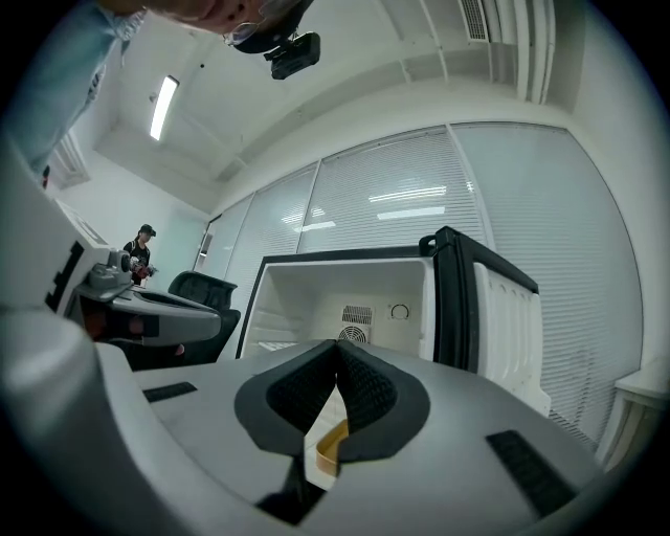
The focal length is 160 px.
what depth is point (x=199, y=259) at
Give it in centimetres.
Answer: It's roughly 280.8 cm from the lens.
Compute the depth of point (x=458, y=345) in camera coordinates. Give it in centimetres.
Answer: About 13.2 cm.
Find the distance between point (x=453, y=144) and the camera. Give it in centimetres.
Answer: Close to 73.1 cm.
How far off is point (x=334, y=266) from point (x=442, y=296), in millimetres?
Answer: Approximately 197 mm.
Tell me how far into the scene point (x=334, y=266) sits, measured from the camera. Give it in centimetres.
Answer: The camera is 31.1 cm from point (x=334, y=266).
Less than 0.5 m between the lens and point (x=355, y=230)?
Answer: nope
